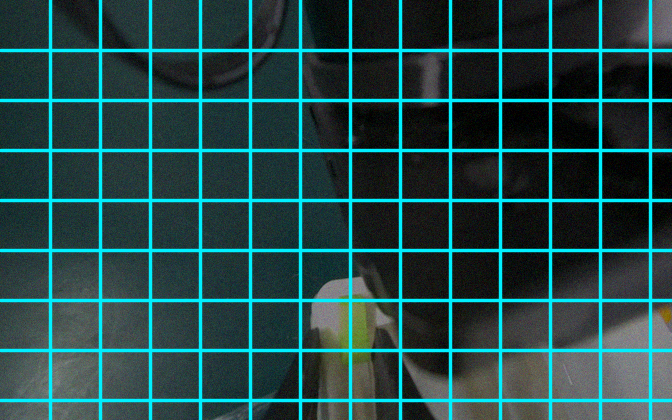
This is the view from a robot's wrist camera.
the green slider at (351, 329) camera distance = 9.5 cm.
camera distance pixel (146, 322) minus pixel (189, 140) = -6.3 cm.
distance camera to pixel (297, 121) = 25.5 cm.
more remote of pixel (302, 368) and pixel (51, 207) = Pixel (51, 207).
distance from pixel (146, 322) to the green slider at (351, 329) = 14.0 cm.
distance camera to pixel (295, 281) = 18.4 cm.
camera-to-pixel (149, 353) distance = 14.7 cm.
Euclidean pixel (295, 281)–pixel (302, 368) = 11.3 cm.
